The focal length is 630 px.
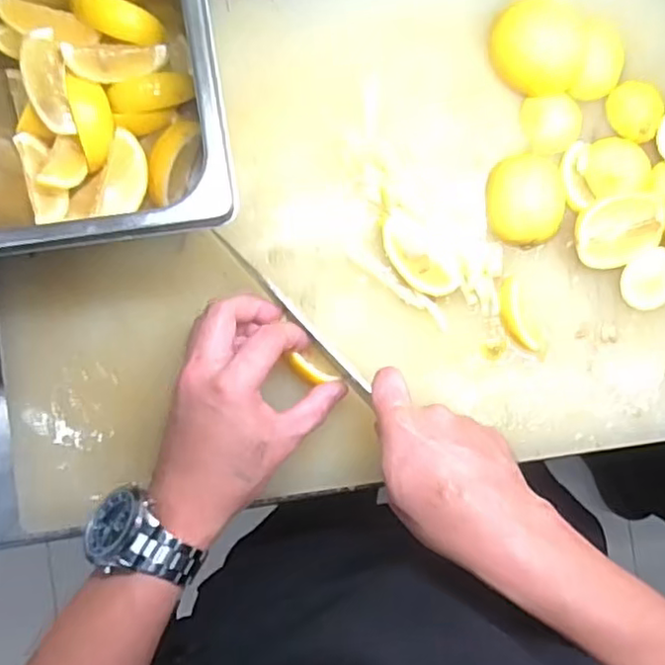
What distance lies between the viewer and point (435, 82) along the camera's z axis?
440 millimetres

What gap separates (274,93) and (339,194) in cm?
8.1

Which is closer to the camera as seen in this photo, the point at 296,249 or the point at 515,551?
the point at 515,551

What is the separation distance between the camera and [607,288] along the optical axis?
1.443 ft

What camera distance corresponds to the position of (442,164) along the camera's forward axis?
44.0 cm

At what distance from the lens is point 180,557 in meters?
0.361

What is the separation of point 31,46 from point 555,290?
0.362m

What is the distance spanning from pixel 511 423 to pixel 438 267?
0.121 metres

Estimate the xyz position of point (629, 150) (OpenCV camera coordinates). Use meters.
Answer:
(0.210, -0.128, 0.431)

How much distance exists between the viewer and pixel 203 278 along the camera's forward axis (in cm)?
44.5

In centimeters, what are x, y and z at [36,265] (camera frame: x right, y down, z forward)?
(-19.8, -4.5, 44.1)

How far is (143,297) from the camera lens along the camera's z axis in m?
0.445

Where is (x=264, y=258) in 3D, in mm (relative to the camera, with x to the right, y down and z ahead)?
(-46, -51, 439)

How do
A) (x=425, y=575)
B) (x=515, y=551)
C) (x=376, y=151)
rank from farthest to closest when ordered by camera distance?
(x=376, y=151)
(x=425, y=575)
(x=515, y=551)

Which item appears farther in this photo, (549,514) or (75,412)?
(75,412)

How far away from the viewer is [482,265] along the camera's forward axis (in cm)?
43.4

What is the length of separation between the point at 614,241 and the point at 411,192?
0.142m

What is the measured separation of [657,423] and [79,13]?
0.461 m

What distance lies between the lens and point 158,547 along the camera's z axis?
1.172ft

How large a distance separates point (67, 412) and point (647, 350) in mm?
404

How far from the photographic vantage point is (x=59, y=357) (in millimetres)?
441

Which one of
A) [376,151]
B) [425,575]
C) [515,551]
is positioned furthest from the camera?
[376,151]
